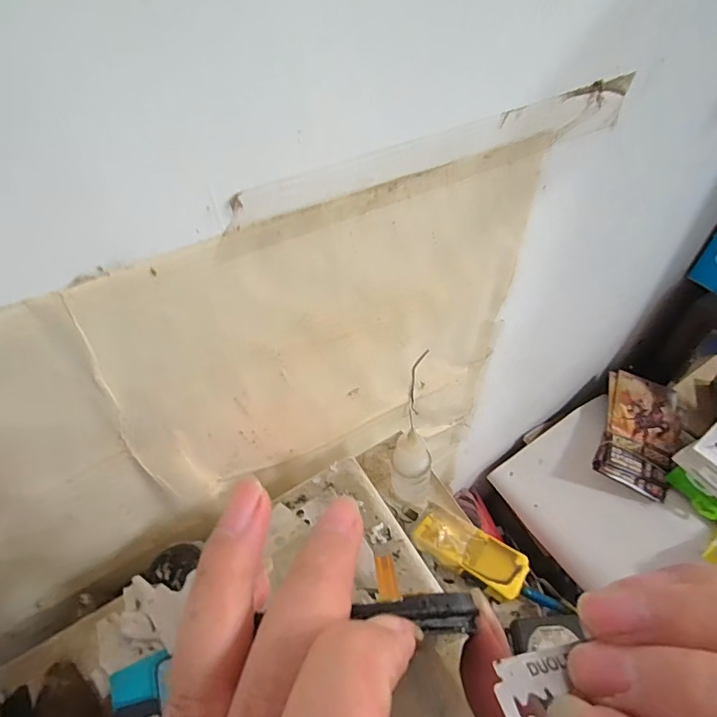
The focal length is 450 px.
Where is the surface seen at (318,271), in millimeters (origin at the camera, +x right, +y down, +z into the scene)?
(-31, -68, 356)

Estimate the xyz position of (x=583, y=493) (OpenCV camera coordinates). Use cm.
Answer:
(41.4, 24.7, 83.4)

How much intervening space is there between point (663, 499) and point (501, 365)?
1.149ft

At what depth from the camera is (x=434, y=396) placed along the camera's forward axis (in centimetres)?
58.4

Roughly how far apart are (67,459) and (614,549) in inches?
34.00

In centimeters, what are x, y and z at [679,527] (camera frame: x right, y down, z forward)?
(54.2, 28.5, 76.7)

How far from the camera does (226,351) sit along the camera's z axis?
365 millimetres

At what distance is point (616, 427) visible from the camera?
824mm

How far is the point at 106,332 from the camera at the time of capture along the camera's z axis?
29.6cm

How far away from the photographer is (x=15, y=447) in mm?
324

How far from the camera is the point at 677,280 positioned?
77.3 centimetres

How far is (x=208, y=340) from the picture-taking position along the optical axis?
1.141ft

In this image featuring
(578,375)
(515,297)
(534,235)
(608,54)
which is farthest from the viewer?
(578,375)

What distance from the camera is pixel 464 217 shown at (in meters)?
0.399

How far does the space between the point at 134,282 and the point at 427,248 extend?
0.237 metres

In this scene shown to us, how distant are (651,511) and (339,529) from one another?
853 mm

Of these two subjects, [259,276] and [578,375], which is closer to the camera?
[259,276]

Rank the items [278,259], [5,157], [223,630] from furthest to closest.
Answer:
[5,157] → [278,259] → [223,630]

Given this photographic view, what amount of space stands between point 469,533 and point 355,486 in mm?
109

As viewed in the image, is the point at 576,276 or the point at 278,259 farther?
the point at 576,276

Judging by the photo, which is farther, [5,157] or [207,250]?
[5,157]

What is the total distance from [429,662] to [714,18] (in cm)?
56.7

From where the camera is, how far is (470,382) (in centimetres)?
63.3
